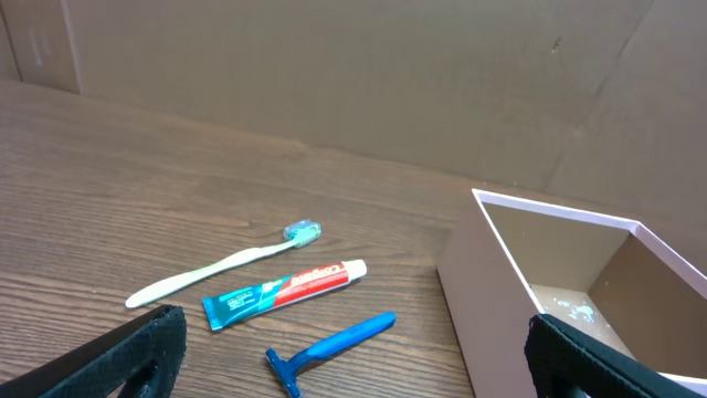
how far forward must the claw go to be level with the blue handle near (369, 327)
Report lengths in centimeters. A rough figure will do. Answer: 15
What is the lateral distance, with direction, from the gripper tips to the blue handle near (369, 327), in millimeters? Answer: right 13
